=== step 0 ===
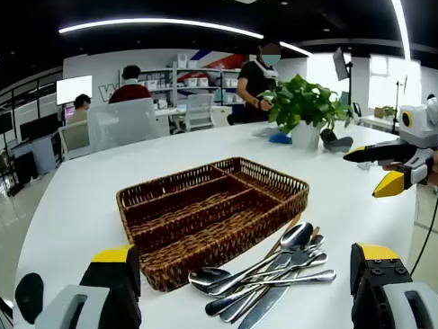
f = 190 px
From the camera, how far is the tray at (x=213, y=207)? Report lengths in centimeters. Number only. 33.1
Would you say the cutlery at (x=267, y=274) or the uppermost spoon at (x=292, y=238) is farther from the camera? uppermost spoon
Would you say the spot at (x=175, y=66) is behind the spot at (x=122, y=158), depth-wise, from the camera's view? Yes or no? Yes
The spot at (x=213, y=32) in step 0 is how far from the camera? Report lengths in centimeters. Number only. 402.4
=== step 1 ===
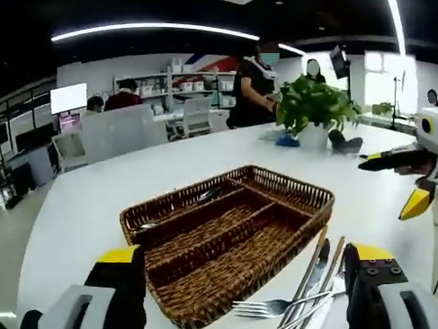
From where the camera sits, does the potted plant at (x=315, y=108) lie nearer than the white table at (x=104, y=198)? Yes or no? No
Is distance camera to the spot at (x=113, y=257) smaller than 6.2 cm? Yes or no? No
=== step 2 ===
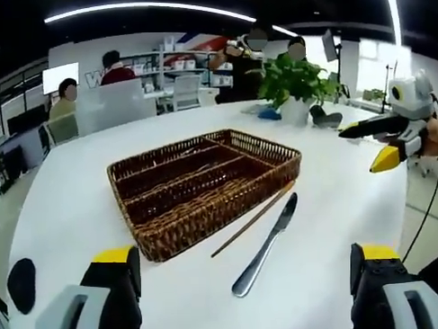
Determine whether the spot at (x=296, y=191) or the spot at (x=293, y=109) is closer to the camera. spot at (x=296, y=191)
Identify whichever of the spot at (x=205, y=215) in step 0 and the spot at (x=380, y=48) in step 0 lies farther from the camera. spot at (x=380, y=48) in step 0
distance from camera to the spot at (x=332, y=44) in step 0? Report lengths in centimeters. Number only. 384.5
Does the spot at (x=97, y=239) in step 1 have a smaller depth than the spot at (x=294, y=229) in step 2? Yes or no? No
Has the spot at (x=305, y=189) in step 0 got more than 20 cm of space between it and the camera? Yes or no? Yes
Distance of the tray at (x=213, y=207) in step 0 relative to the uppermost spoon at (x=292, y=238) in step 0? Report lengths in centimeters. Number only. 14.6
